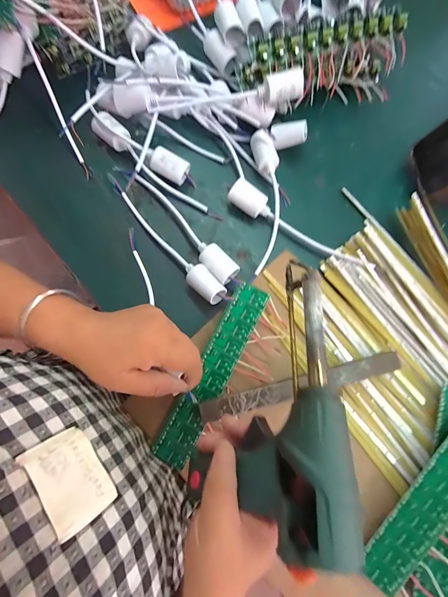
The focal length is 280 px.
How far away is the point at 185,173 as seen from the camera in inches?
14.34

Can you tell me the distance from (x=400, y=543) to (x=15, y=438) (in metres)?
0.34

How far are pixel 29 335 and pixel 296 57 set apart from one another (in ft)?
1.42

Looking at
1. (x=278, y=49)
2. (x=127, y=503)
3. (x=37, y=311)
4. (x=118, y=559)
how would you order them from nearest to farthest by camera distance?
(x=118, y=559) < (x=127, y=503) < (x=37, y=311) < (x=278, y=49)

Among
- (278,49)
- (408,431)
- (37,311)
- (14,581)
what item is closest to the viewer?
(14,581)

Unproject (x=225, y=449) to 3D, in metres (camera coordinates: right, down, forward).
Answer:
(0.001, 0.107, 0.197)

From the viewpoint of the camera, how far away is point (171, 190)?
0.37 meters

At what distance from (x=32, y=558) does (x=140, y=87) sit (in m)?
0.44

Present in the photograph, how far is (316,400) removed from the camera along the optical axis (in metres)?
0.17

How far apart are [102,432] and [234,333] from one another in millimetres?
158

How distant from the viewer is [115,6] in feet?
1.27

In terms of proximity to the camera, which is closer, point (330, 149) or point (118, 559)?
point (118, 559)

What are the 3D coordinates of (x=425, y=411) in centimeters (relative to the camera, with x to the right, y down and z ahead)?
(21.9, 12.4, 30.7)

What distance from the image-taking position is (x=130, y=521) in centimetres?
18.8

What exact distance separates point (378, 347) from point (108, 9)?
0.55 metres

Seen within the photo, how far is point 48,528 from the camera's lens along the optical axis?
6.39 inches

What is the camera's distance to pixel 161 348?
0.741 ft

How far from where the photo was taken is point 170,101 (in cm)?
36.0

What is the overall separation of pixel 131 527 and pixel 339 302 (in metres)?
0.29

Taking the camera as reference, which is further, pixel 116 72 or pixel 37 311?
pixel 116 72

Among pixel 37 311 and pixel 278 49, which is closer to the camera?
pixel 37 311

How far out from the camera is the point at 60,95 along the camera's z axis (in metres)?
0.43

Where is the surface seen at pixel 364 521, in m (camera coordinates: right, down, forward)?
(0.139, 0.221, 0.275)
